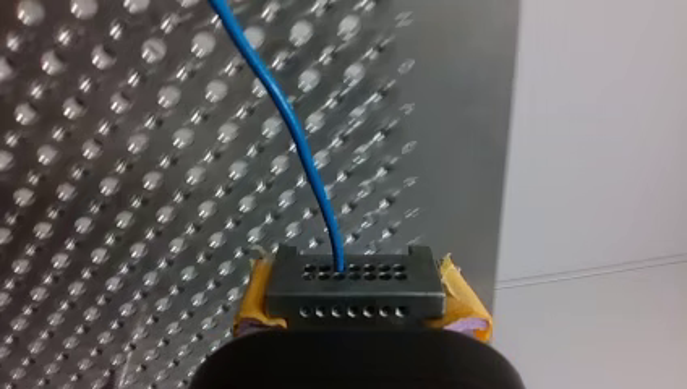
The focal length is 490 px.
- Need depth of the spot at [172, 299] from the camera. Give it in millimetres. No need to be exact. Just the number.
= 274
- How far does the camera sit from the spot at [576, 284]? Give it in millimetres. No need to be exact. Just the number.
= 337
- Could you tell me how far apart the spot at [576, 284] and the spot at [151, 341] really are? Give it in millimetres. No need to be exact. Just the number.
= 279
- what is distance of the spot at [98, 59] to the camera
Give it in millimetres. No need to be exact. Just the number.
= 198
- quick q: the spot at [303, 26] farther from cam than the spot at [8, 316]? (yes/no)
= No
